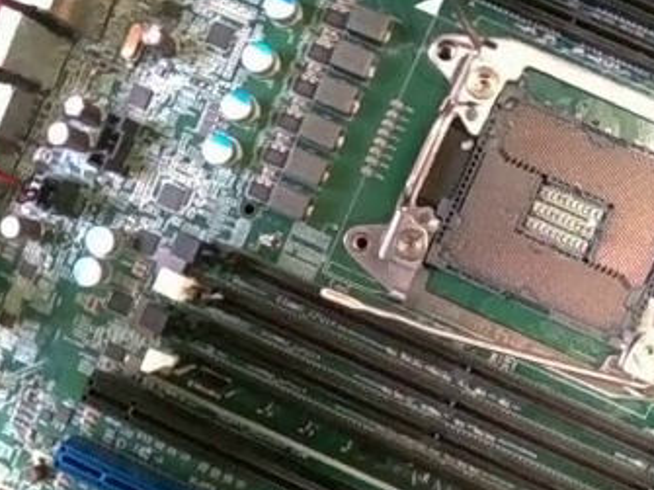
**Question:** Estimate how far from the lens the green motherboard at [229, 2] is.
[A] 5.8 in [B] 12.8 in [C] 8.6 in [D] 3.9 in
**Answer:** [C] 8.6 in

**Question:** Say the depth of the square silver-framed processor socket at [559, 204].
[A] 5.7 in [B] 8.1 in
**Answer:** [B] 8.1 in

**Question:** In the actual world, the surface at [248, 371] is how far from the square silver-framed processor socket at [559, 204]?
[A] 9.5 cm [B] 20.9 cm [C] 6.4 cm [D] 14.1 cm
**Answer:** [A] 9.5 cm

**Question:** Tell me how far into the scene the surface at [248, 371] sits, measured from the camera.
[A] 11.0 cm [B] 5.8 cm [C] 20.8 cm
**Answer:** [C] 20.8 cm

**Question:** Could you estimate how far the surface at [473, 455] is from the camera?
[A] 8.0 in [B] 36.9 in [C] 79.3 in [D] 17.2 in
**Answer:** [A] 8.0 in

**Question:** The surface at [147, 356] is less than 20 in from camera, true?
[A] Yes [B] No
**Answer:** [A] Yes

